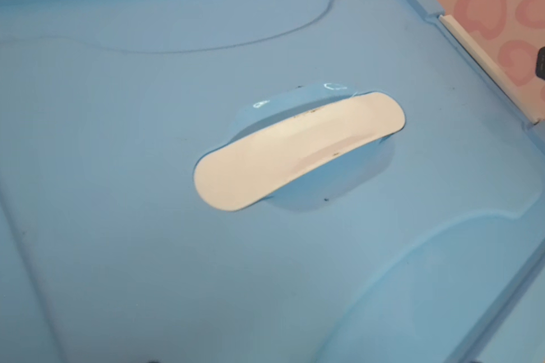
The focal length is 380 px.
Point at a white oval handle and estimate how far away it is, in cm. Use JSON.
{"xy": [252, 166], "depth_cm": 14.4}
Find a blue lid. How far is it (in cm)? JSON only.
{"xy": [12, 101], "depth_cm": 12.4}
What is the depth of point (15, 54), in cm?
13.4
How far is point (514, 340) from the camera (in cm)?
14.6
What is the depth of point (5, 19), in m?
0.139
